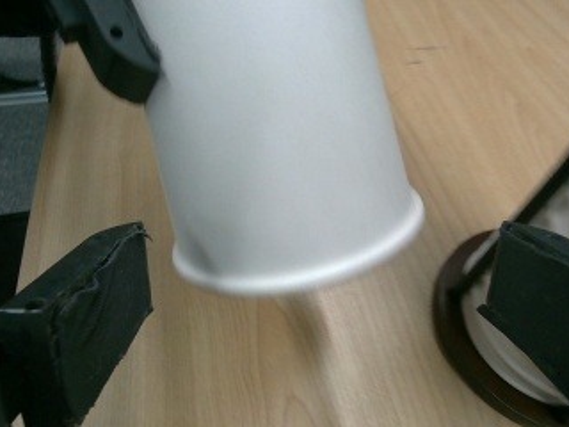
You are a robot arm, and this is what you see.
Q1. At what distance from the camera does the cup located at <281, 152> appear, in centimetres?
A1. Depth: 9.7 centimetres.

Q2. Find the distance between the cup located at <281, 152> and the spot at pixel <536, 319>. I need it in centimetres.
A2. I'd say 6.4 centimetres.

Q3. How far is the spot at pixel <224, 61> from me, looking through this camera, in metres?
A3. That's 0.091 metres.

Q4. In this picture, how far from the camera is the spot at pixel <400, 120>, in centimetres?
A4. Roughly 29.4 centimetres.

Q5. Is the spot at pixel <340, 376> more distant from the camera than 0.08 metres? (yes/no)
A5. Yes.

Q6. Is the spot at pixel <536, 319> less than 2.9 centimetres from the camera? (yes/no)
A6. No.

